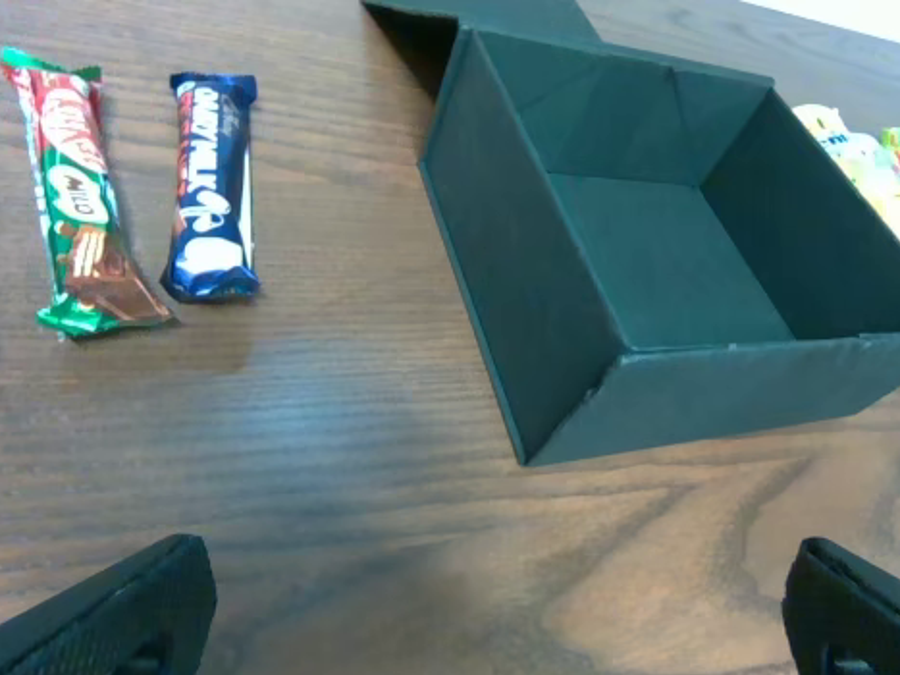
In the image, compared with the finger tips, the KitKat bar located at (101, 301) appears higher.
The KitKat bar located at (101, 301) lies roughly 177 mm from the fingertips.
